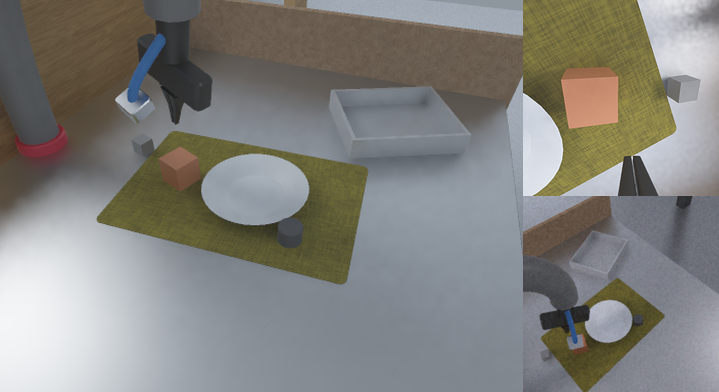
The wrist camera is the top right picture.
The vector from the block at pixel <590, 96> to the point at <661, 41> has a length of 11 cm.
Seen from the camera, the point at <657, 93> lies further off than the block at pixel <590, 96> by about 7 cm.
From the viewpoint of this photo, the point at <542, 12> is 13 cm away.
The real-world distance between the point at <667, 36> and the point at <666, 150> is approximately 19 cm.
